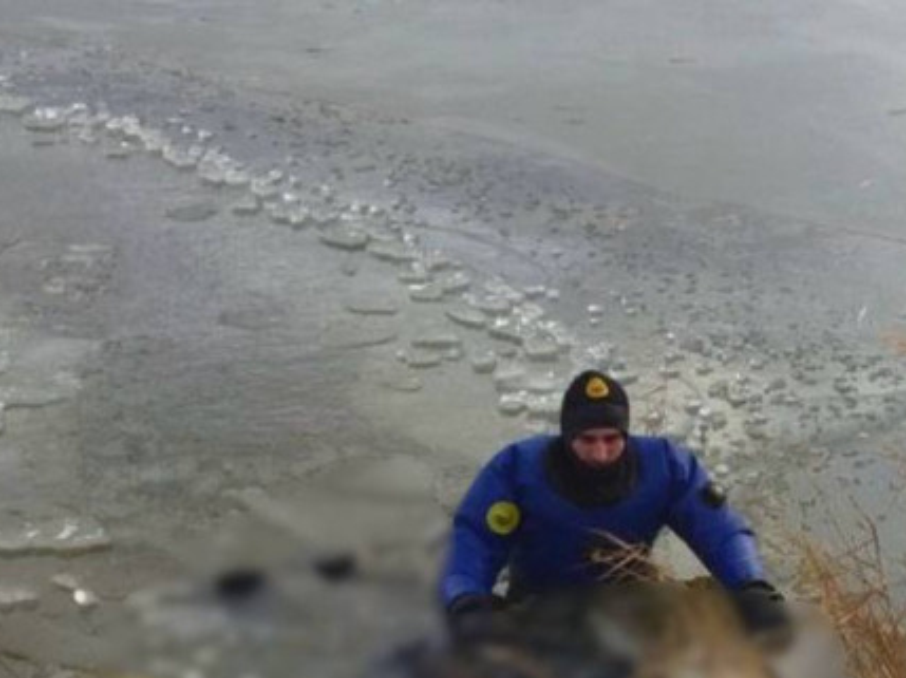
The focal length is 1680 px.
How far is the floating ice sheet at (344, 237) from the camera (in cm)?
587.1
